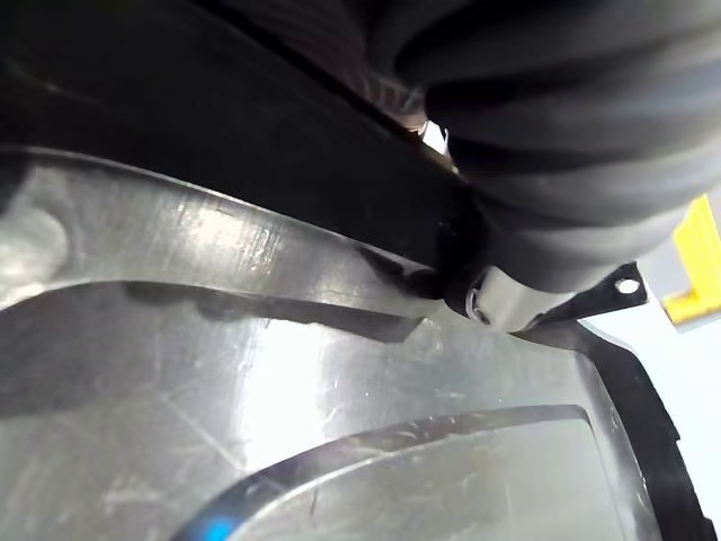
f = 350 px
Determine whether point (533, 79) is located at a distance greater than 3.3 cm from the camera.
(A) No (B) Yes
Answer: B
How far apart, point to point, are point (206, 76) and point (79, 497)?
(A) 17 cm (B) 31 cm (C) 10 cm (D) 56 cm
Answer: C
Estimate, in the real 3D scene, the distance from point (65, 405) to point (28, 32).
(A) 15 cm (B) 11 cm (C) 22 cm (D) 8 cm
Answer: D
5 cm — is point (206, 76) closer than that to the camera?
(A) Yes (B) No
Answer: B
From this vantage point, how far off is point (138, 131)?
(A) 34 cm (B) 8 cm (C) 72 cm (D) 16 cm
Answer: B
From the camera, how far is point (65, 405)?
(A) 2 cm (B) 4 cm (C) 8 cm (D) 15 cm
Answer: C
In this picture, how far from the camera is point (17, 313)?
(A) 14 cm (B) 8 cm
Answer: B
